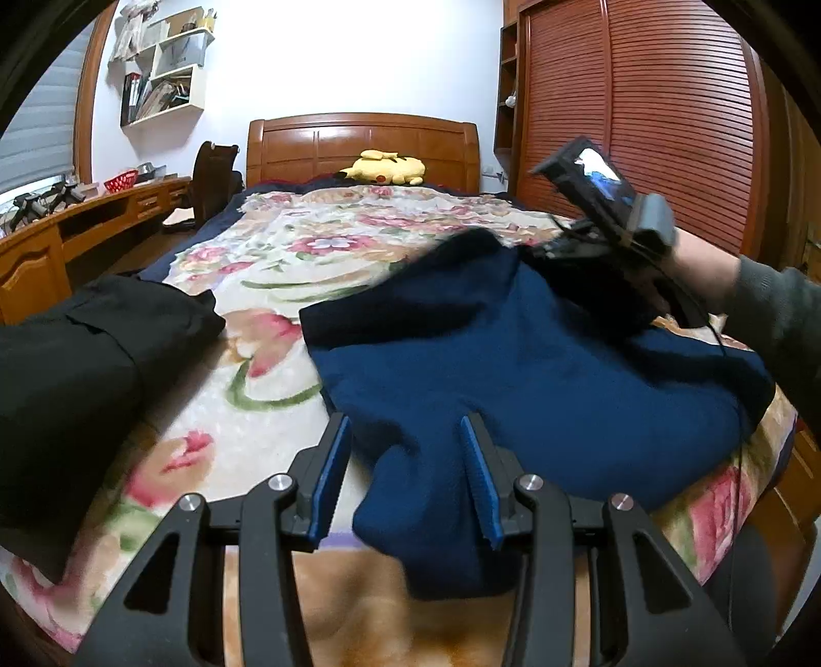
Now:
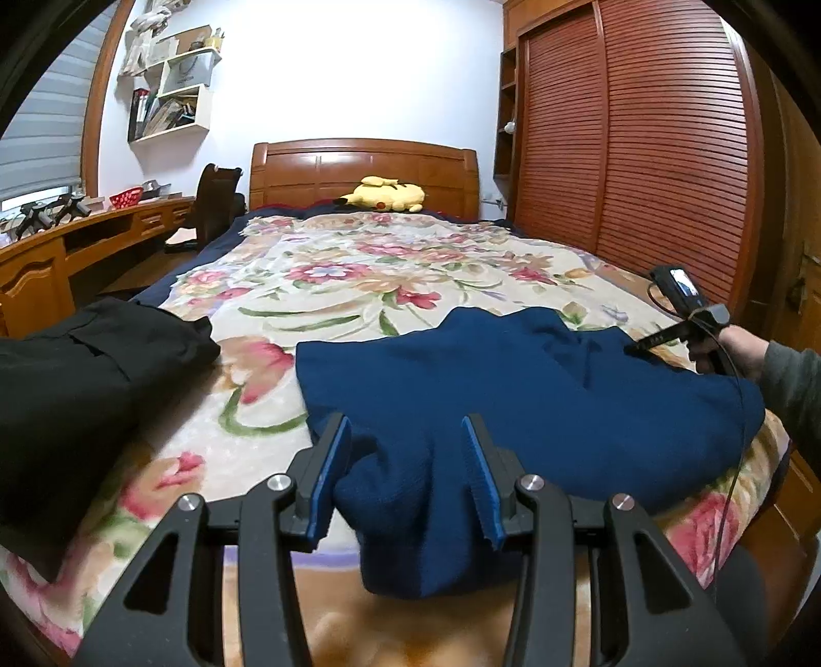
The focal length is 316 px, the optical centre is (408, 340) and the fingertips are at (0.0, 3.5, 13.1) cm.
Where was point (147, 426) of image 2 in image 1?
[152, 405]
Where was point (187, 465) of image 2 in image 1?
[195, 445]
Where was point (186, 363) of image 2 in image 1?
[191, 336]
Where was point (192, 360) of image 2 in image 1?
[197, 334]
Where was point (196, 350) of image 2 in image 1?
[201, 323]
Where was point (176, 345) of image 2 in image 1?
[180, 318]
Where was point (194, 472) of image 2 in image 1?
[203, 452]
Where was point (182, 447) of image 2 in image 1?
[190, 426]
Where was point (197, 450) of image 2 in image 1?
[205, 429]
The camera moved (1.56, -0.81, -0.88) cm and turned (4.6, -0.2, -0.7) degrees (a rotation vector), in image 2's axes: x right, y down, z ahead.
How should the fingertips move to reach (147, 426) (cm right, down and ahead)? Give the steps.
Match in image 1: (152, 405)
Lens distortion: too large to triangulate
Estimated depth ~ 21.7 cm
Right of the camera ~ -25.0 cm
Down from the camera ~ 8.2 cm
From the fingertips = (right, down, depth) - fingertips = (-25.0, 8.2, 21.7) - (0.0, 3.5, 13.1) = (-25.0, 4.7, 8.6) cm
Would closing now pinch that exact spot? no
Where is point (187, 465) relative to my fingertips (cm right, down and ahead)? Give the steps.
Match in image 1: (195, 445)
Lens distortion: too large to triangulate
Estimated depth ~ 19.2 cm
Right of the camera ~ -17.6 cm
Down from the camera ~ 9.9 cm
From the fingertips = (right, down, depth) - fingertips = (-17.6, 9.9, 19.2) - (0.0, 3.5, 13.1) = (-17.6, 6.4, 6.1) cm
Would closing now pinch that exact spot? no
